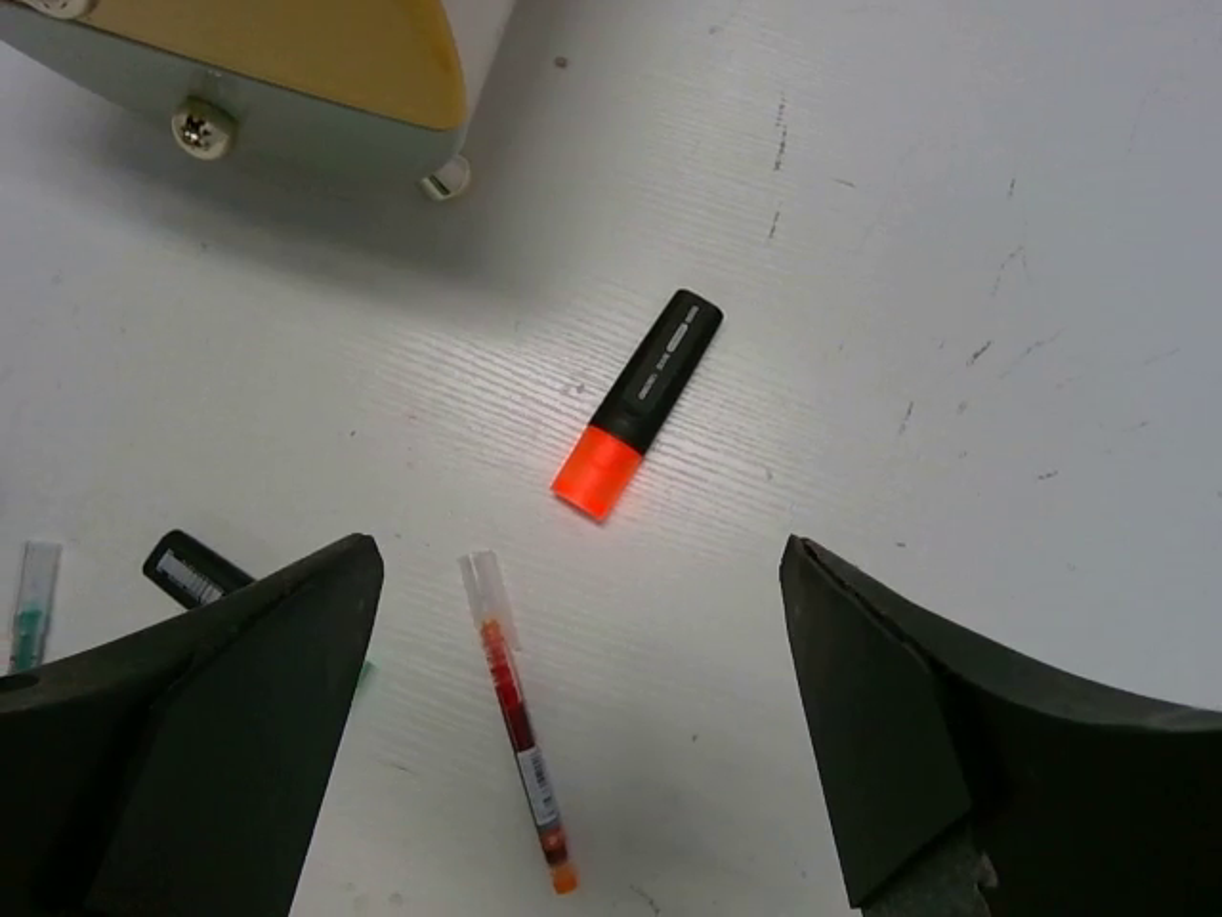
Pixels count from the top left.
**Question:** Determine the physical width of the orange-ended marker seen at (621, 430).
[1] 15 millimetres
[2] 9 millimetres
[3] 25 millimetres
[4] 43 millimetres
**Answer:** [3]

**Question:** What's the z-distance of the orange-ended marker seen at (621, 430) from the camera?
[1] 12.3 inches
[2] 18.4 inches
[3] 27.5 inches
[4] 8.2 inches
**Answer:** [1]

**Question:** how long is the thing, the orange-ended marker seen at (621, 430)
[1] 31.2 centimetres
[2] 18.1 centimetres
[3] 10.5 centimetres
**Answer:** [3]

